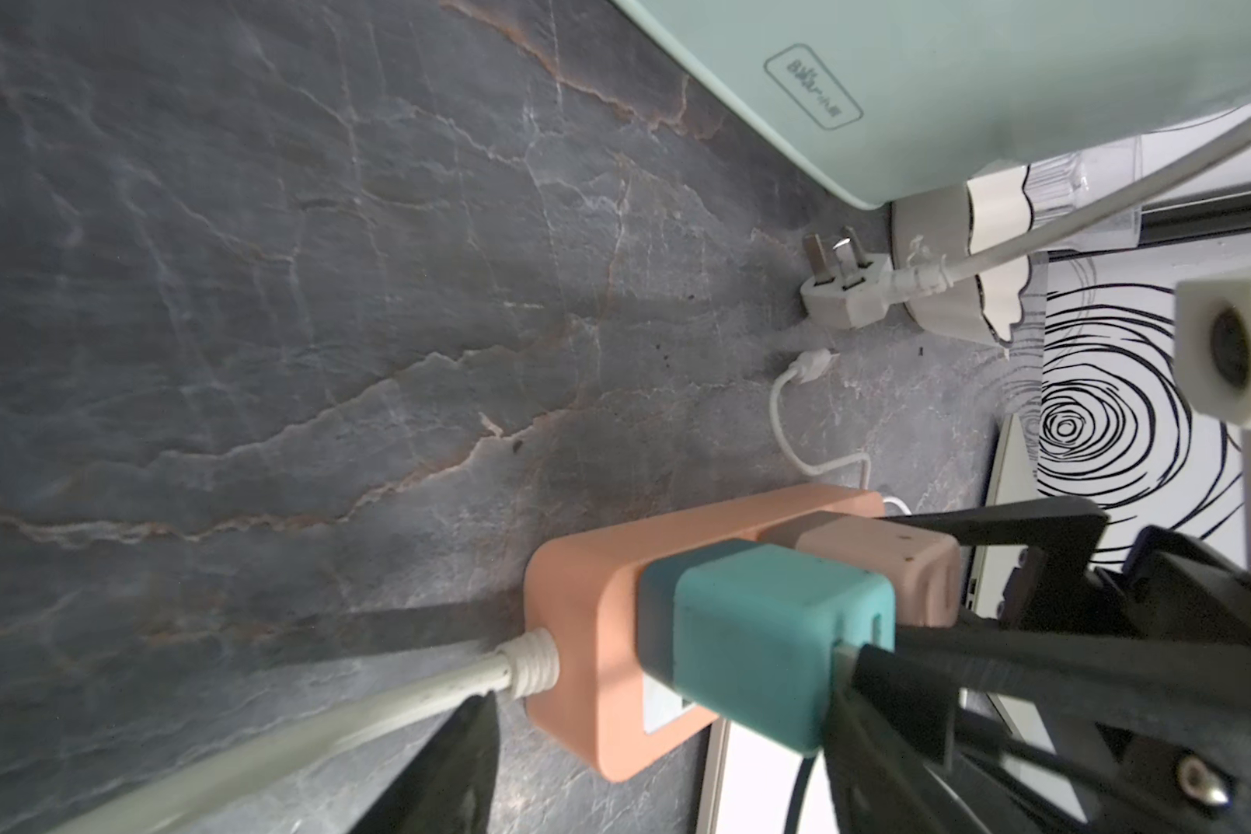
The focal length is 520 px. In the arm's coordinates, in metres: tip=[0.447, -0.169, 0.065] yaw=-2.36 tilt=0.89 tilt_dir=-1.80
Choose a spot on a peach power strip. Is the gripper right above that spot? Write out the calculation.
Peach power strip: pixel (580, 650)
Going straight down, the gripper lands at: (543, 650)
Gap right in the image: about 0.004 m
Gap up in the image: about 0.001 m
Image right, in the arm's axes = (cos(yaw), sin(yaw)) = (cos(-2.36), sin(-2.36)) = (-0.710, -0.704)
Image up, in the arm's axes = (-sin(yaw), cos(yaw)) = (0.704, -0.710)
Move = gap right * image right + gap up * image up = 0.004 * (-0.710, -0.704) + 0.001 * (0.704, -0.710) = (-0.002, -0.004) m
Target = tip + move = (0.447, -0.169) + (-0.002, -0.004) = (0.445, -0.173) m
Distance to move = sqrt((-0.002)^2 + (-0.004)^2) = 0.004 m
Lined up (within 0.02 m)? 0.004 < 0.02, so yes
